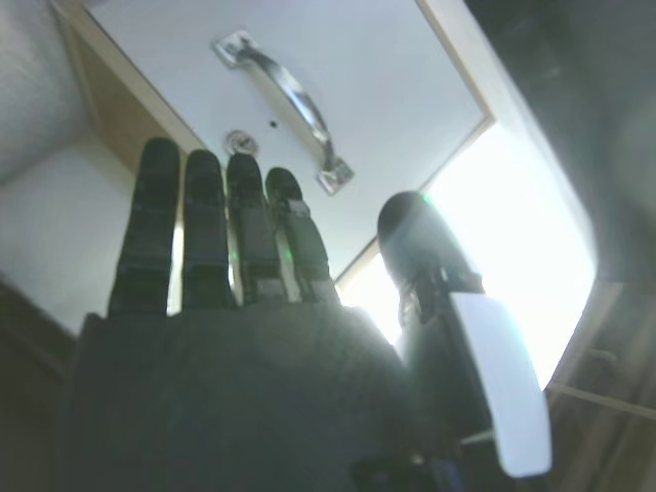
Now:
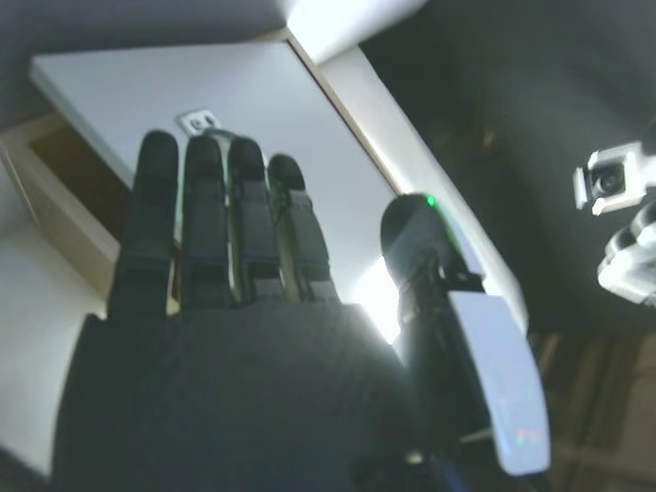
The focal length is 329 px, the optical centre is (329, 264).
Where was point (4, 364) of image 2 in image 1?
[71, 274]
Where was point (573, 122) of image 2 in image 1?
out of view
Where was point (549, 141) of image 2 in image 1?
[649, 51]
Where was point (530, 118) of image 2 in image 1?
[628, 22]
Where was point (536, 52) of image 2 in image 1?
out of view
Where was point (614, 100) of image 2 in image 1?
out of view
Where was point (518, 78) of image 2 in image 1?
out of view
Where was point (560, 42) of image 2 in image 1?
out of view
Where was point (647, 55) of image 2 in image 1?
out of view
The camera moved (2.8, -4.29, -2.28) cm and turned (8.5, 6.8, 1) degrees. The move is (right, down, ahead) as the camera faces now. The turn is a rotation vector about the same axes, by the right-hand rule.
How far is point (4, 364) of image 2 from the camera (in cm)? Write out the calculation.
Same point in image 1: (71, 274)
Lens distortion: too large to triangulate
Depth ≈ 33.2 cm
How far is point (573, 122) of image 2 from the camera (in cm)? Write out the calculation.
Same point in image 1: out of view, so can't triangulate
Depth ≈ 64.1 cm
